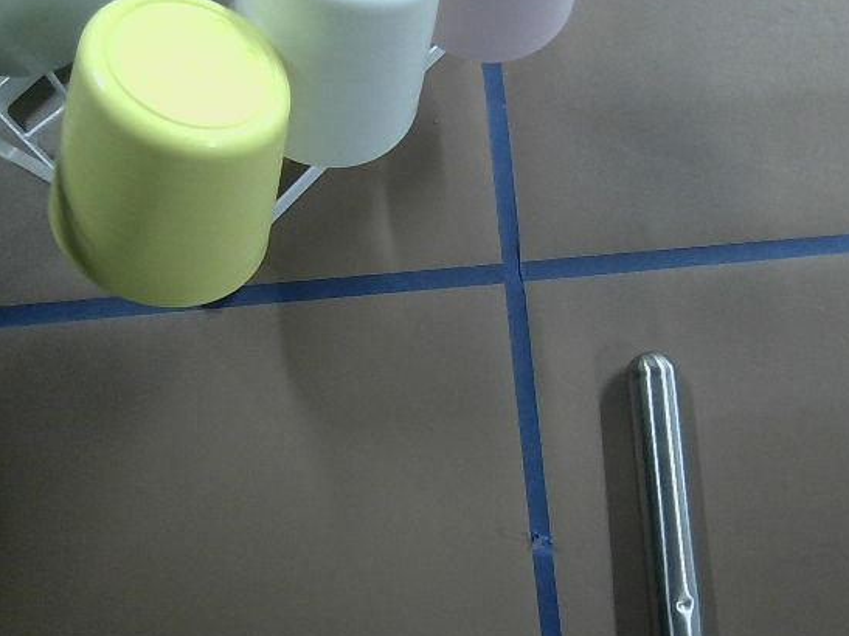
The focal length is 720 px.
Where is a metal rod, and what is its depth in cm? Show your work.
Location: (669, 546)
Endpoints: (652, 545), (692, 540)
Size in the image = sqrt((692 - 652)^2 + (545 - 540)^2) = 40 px
True size ≈ 1.9 cm
Distance = focal length * true size / size in the image = 720 * 1.9 / 40 = 34.2 cm
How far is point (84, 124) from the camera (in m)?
0.197
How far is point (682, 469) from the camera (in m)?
0.350
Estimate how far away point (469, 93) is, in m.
0.360
